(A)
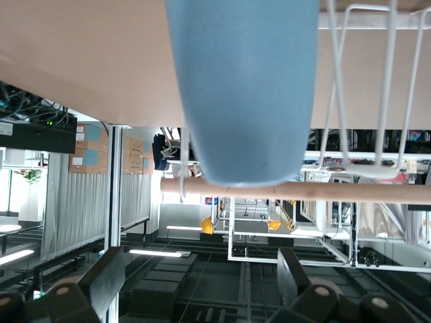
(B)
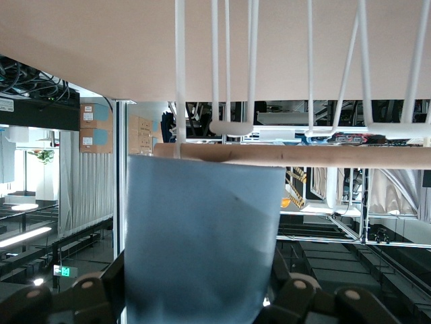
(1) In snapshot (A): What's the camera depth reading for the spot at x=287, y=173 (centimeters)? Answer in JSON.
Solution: {"result_cm": 15.0}
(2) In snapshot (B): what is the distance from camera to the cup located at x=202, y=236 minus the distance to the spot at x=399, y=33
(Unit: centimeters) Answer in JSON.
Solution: {"result_cm": -23.7}
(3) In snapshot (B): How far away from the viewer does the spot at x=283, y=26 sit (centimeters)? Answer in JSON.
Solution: {"result_cm": 34.7}
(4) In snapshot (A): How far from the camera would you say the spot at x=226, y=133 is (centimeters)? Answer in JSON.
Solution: {"result_cm": 14.2}
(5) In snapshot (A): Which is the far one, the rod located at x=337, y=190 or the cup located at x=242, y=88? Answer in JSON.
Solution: {"result": "rod"}
